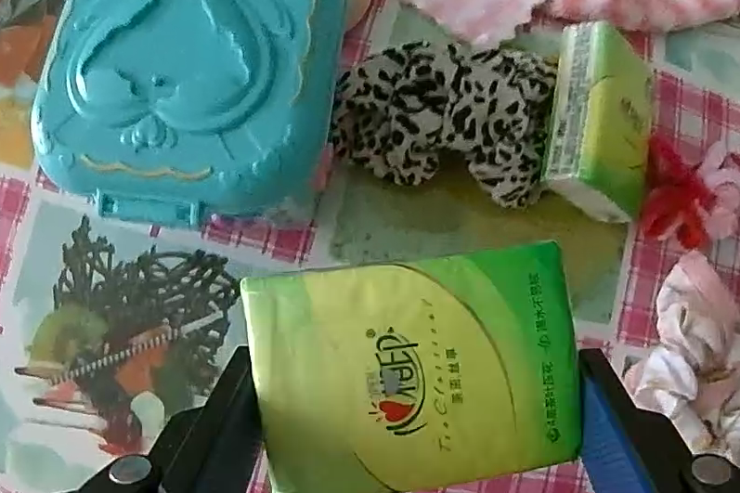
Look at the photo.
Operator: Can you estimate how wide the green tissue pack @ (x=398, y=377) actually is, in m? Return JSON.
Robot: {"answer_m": 0.061}
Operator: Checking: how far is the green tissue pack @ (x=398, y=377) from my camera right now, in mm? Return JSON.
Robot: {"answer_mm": 101}
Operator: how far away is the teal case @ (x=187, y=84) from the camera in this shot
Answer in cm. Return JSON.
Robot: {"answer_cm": 12.4}
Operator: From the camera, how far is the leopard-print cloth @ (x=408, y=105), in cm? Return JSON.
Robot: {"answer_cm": 18.6}
